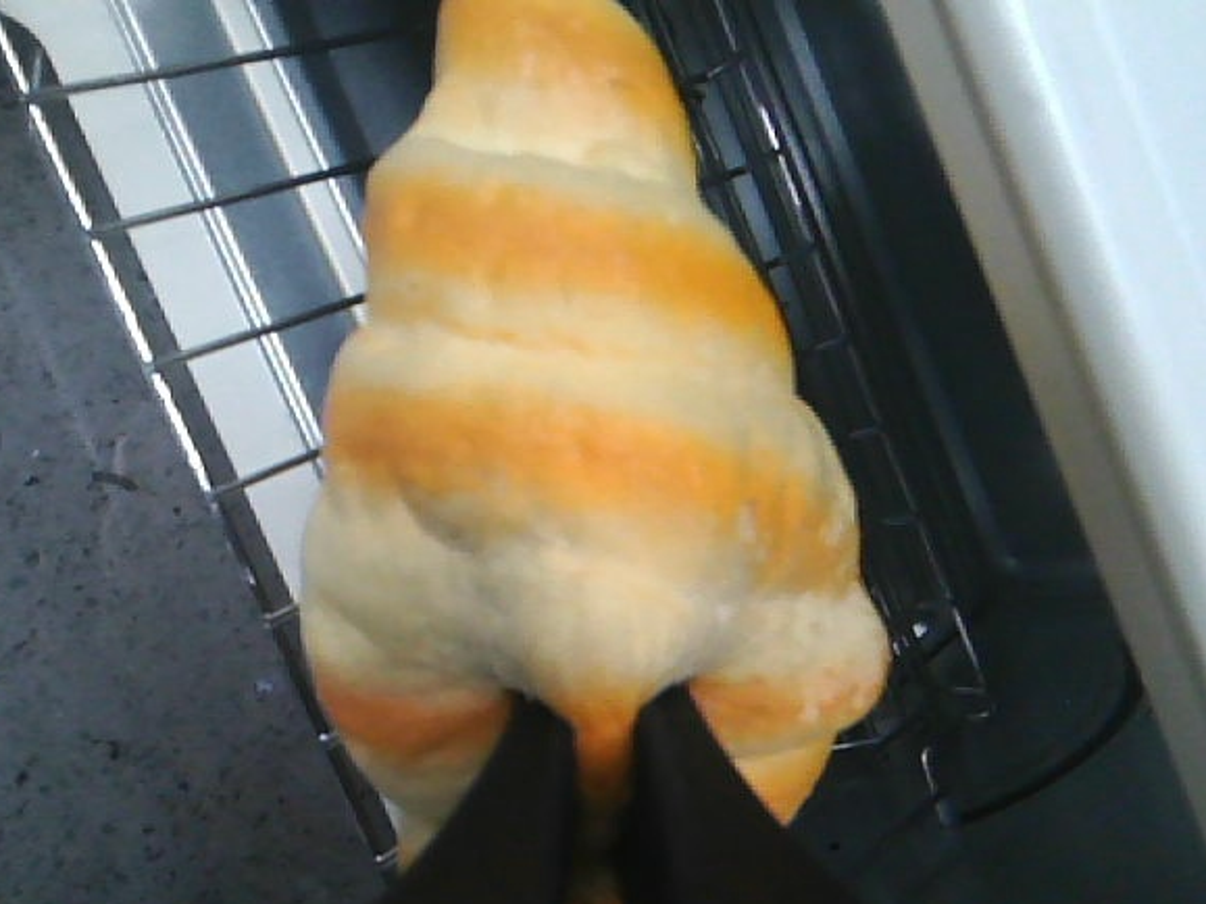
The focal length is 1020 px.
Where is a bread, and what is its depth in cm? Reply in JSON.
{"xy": [586, 509], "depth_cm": 10.4}
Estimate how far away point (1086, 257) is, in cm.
11.8
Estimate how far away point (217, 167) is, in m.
0.22
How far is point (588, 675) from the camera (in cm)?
10.0
